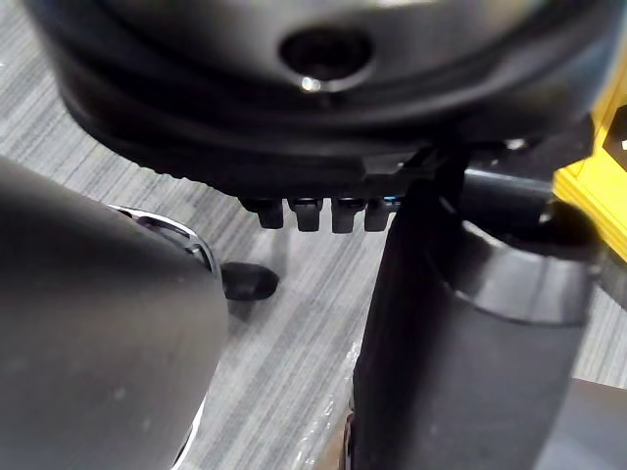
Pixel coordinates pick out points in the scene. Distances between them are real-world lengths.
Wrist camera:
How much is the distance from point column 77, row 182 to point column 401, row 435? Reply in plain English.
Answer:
About 69.8 cm, straight-line.
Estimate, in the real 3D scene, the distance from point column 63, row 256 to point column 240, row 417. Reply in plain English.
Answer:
approx 62.9 cm
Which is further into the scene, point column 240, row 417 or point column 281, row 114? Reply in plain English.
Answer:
Point column 240, row 417 is more distant.
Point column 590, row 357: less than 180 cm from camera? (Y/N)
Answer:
Y.
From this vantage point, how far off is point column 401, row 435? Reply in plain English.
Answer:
The depth is 5.6 cm.
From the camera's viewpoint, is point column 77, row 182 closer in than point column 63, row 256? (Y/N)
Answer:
N.
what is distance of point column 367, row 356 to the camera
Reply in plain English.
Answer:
I'd estimate 7.1 cm.
